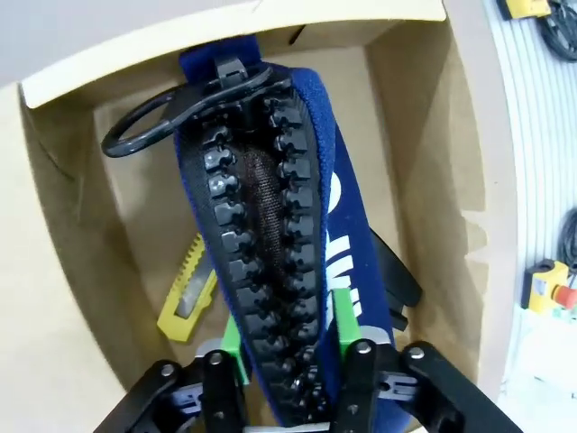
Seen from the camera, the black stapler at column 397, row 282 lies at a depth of 19.8 centimetres.
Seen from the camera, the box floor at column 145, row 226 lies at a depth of 18.4 centimetres.
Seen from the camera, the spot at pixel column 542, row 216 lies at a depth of 45.4 centimetres.
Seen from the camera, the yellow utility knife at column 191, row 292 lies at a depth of 19.0 centimetres.
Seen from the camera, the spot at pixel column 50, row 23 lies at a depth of 13.9 centimetres.
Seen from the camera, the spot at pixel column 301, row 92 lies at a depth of 8.8 centimetres.
